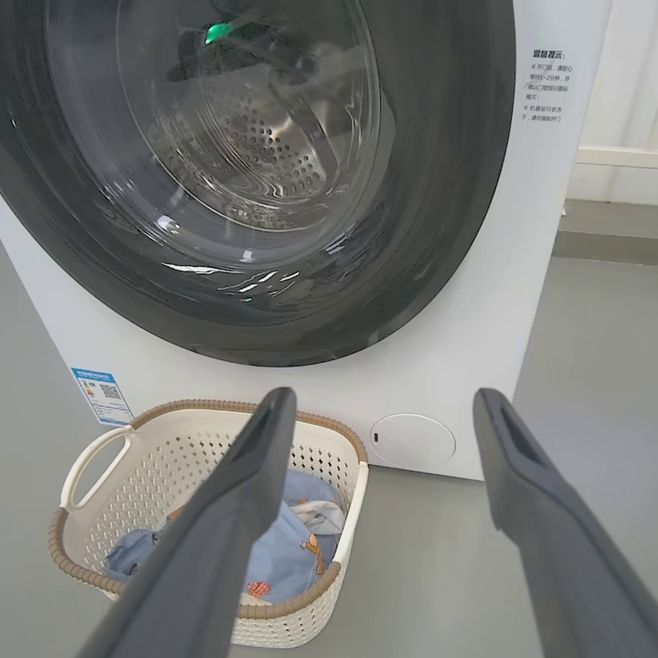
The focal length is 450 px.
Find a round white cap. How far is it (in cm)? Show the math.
Position in the image: (412, 442)
Opposite edges: (369, 435), (456, 448)
Span in pixels = √((456 − 369)² + (448 − 435)²) = 88 px
True span ≈ 10.5 cm
Depth = focal length × true span ÷ span in pixels = 450 × 10.5 ÷ 88 = 53.7 cm
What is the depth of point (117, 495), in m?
0.47
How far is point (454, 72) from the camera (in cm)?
27.7
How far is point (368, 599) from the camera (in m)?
0.47
